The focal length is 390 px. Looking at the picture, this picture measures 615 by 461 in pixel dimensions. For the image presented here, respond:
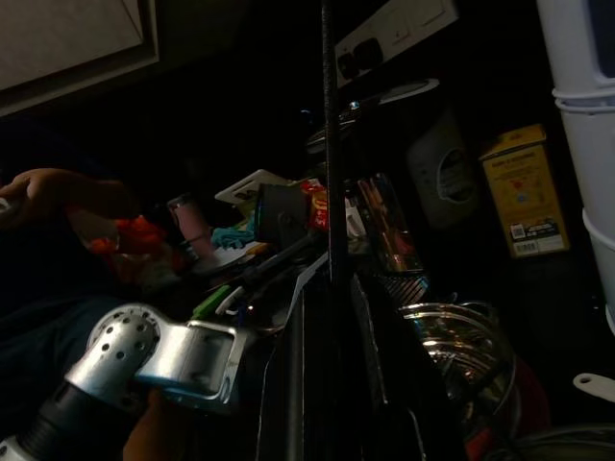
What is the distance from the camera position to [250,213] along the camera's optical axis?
3.655 ft

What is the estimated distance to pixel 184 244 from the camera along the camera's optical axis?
3.630 ft

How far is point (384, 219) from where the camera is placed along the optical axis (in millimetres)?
478

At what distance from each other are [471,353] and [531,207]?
214 mm

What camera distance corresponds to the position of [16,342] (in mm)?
786

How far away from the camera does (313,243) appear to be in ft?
2.489

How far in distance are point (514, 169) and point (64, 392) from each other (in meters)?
0.458

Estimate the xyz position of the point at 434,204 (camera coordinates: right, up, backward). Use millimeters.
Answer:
(144, 28, -442)

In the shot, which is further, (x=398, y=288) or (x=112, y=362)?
(x=398, y=288)

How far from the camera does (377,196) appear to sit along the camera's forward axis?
46.9cm

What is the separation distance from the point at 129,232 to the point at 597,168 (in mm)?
1012

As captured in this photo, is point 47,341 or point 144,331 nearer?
point 144,331

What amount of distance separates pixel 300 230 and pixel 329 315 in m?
0.759

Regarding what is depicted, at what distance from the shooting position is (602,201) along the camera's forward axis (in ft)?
0.789

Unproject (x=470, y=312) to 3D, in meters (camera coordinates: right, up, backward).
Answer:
(0.139, -0.072, -0.331)

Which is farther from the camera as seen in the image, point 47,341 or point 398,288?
point 47,341

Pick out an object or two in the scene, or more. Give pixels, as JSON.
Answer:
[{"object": "thin black chopstick", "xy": [329, 144]}]

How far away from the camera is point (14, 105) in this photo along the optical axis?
0.894 metres
